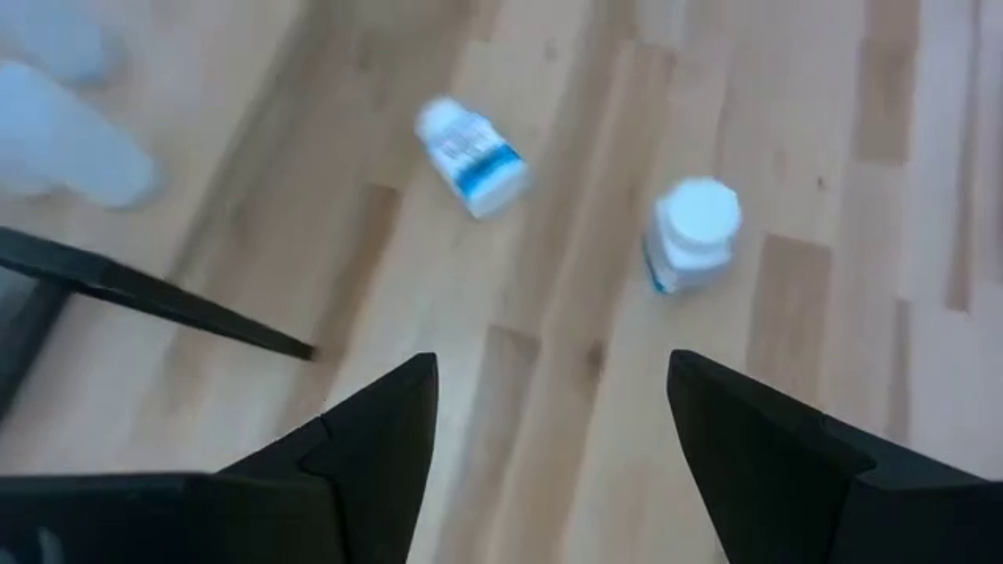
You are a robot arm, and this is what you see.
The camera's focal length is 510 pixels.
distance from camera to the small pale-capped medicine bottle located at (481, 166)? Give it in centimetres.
About 35.0 centimetres.
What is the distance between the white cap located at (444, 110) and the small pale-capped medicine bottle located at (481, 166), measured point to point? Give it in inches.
About 2.3 inches.
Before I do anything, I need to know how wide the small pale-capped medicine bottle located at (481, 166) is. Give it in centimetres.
About 4.9 centimetres.
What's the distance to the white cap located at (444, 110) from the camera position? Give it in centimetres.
About 37.1 centimetres.
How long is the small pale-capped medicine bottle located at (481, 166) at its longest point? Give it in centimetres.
About 9.3 centimetres.
